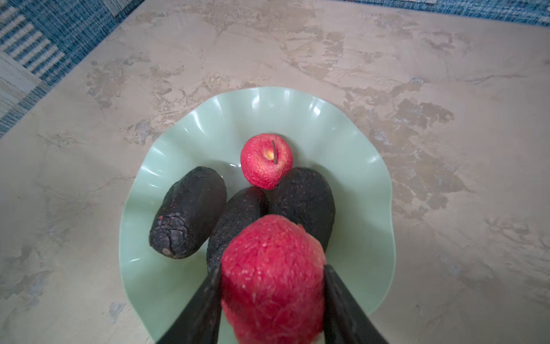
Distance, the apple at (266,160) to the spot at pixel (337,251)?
0.10 m

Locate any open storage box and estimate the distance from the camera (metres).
open storage box not found

